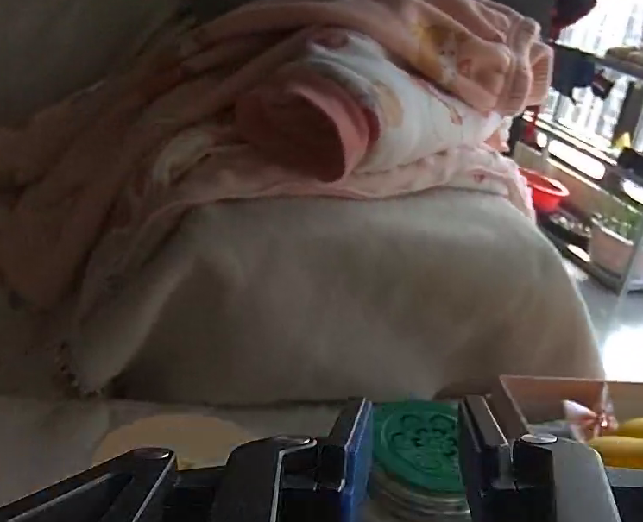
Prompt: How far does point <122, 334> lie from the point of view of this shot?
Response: About 14 in

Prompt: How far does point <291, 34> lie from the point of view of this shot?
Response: About 17 in

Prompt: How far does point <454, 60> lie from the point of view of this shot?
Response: About 17 in

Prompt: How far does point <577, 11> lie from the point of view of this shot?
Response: About 54 in

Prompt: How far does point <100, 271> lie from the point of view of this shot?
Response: About 15 in

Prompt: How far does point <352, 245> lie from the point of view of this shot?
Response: About 14 in

